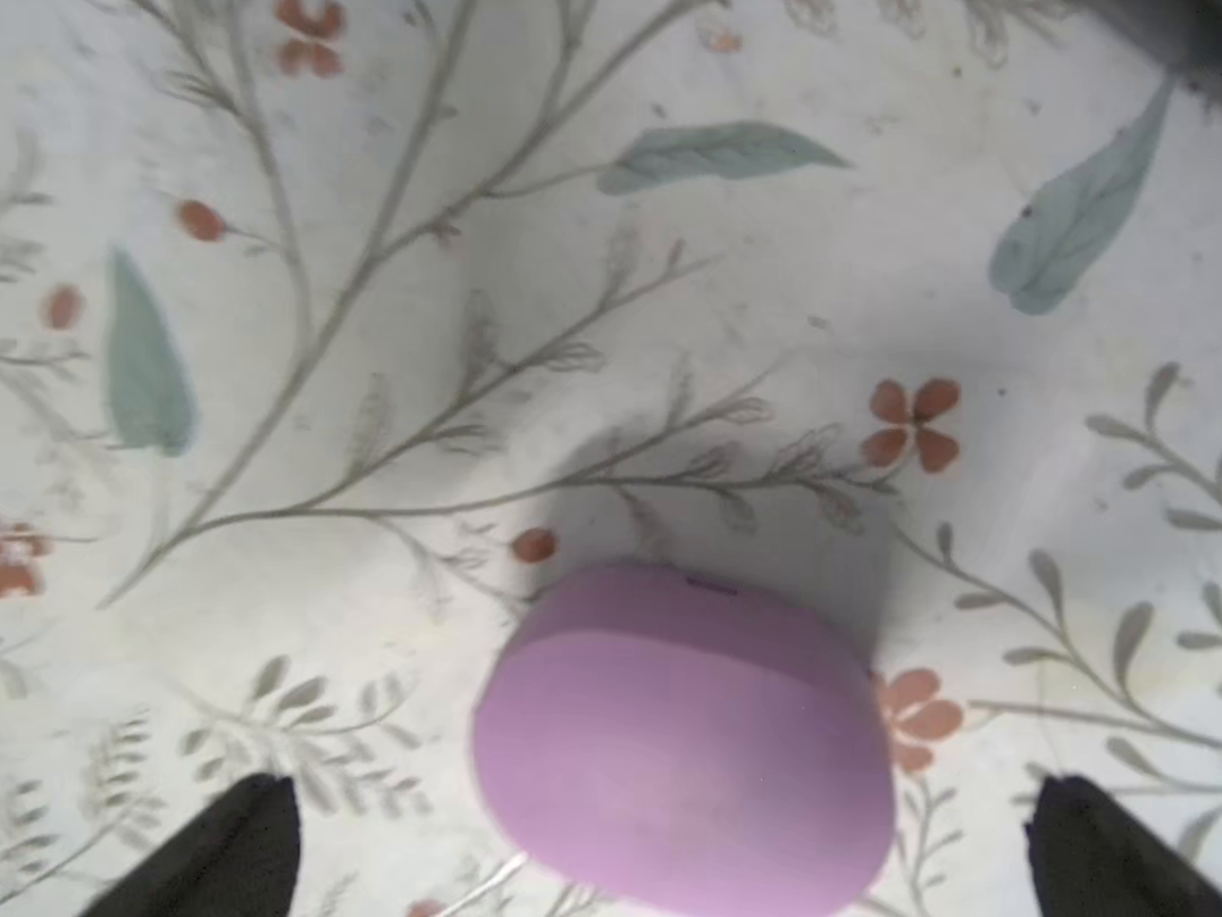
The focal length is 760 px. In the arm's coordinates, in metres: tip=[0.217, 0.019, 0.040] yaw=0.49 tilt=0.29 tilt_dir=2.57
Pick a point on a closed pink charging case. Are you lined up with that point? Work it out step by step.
Closed pink charging case: at (685, 743)
Going straight down, the gripper lands at: (686, 776)
Offset right in the image ≈ -0.001 m
Offset up in the image ≈ 0.005 m
Image right, in the arm's axes = (cos(yaw), sin(yaw)) = (cos(0.49), sin(0.49)) = (0.882, 0.471)
Image up, in the arm's axes = (-sin(yaw), cos(yaw)) = (-0.471, 0.882)
Move = offset right * image right + offset up * image up = -0.001 * (0.882, 0.471) + 0.005 * (-0.471, 0.882) = (-0.003, 0.004) m
Target = tip + move = (0.217, 0.019) + (-0.003, 0.004) = (0.214, 0.023) m
Length of the move = sqrt((-0.003)^2 + 0.004^2) = 0.005 m
Lined up (within 0.02 m)? 0.005 < 0.02, so yes
